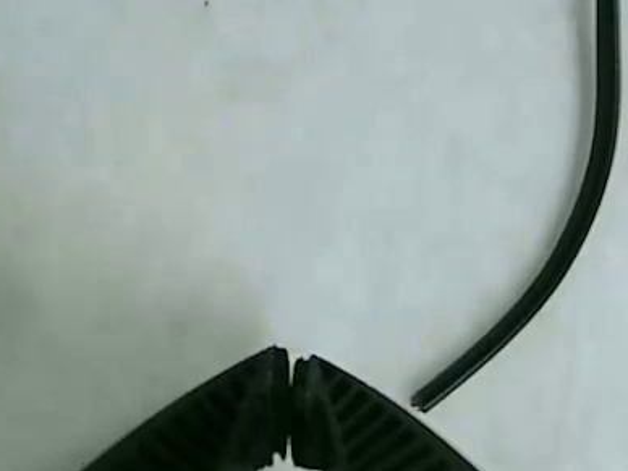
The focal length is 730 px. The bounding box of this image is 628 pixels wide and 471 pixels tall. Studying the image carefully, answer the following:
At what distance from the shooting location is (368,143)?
0.536ft

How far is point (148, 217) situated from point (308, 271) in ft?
0.12

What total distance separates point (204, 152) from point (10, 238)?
0.04 metres

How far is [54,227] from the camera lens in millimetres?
151

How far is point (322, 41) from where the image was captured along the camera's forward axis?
0.540ft

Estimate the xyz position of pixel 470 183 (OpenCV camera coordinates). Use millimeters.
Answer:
(35, -12, 166)

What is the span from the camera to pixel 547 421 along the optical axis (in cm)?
16.1

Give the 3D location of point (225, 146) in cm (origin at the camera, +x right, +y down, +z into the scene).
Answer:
(-1.9, -1.9, 15.9)

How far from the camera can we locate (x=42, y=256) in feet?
0.49

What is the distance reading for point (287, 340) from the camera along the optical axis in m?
0.15

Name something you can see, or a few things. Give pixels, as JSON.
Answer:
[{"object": "black cable", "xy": [591, 170]}]

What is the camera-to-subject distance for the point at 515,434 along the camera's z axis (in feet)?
0.52

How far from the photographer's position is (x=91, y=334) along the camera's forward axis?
14.9 cm

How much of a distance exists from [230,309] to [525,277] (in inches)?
2.60
